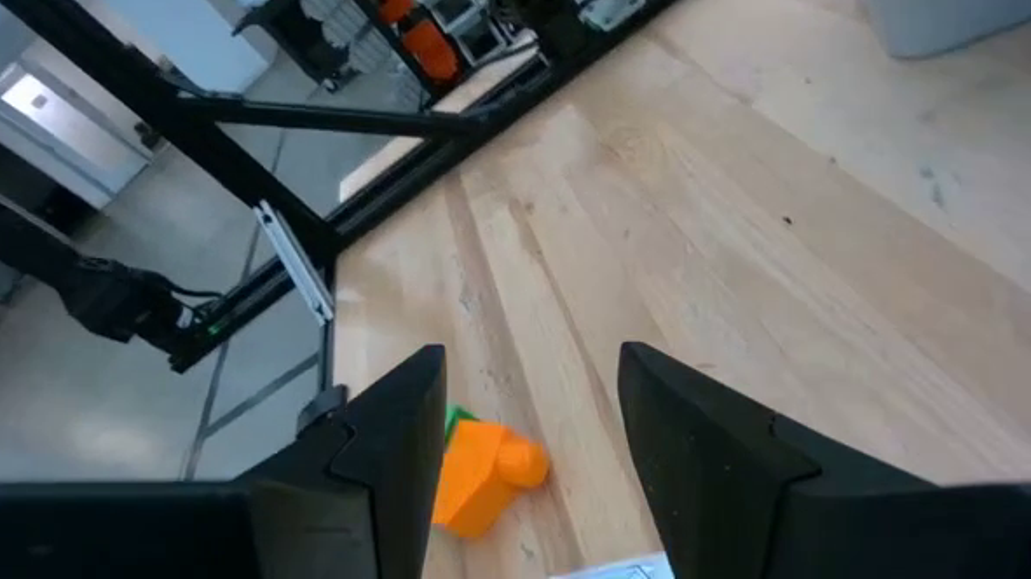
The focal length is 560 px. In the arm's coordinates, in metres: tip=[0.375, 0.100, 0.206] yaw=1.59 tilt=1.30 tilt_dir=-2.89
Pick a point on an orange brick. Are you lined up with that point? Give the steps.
Orange brick: pixel (482, 476)
Where the gripper would land, going straight down: below the picture
Offset right in the picture ≈ -0.136 m
Offset up in the picture ≈ 0.093 m
Picture right, in the arm's axes = (cos(yaw), sin(yaw)) = (cos(1.59), sin(1.59)) = (-0.019, 1.000)
Picture up, in the arm's axes = (-sin(yaw), cos(yaw)) = (-1.000, -0.019)
Move = offset right × picture right + offset up × picture up = -0.136 × (-0.019, 1.000) + 0.093 × (-1.000, -0.019) = (-0.090, -0.138) m
New position = tip + move = (0.375, 0.100) + (-0.090, -0.138) = (0.285, -0.038) m
Length of the move = √((-0.090)² + (-0.138)²) = 0.165 m
Lined up (within 0.02 m)? 0.165 ≥ 0.02, so no
